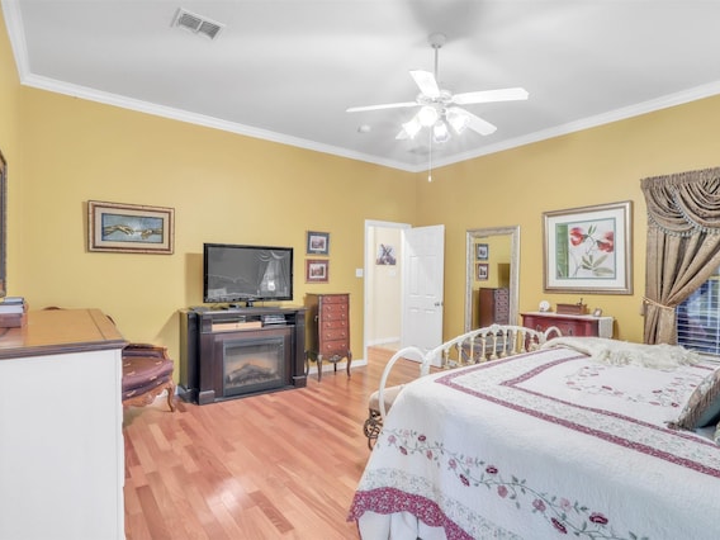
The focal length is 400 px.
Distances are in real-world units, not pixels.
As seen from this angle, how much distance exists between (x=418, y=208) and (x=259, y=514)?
4.73m

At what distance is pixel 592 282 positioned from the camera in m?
3.99

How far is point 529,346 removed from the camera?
3409mm

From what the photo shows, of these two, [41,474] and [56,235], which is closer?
[41,474]

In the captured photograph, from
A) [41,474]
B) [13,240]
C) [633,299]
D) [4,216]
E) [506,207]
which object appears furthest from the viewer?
[506,207]

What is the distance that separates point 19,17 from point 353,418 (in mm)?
3718

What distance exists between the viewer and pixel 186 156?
415 centimetres

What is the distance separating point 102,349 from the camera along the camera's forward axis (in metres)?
1.46

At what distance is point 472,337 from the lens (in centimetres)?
279

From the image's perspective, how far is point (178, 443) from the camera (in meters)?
3.00

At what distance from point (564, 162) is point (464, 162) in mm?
1360

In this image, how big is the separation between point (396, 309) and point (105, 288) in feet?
16.1

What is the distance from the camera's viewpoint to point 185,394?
13.1 feet

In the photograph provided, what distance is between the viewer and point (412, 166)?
5.97 m

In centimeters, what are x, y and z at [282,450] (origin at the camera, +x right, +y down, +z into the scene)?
(-56, 130, 288)

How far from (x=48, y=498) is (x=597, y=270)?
4.37m

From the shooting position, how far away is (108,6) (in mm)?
2466

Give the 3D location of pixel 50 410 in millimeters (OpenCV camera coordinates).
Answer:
(-1054, 477, 1374)

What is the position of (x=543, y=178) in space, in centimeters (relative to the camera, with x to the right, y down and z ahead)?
(206, -103, 445)

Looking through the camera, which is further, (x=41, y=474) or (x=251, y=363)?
(x=251, y=363)

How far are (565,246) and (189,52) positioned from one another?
391cm

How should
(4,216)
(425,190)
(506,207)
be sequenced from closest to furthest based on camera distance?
(4,216), (506,207), (425,190)
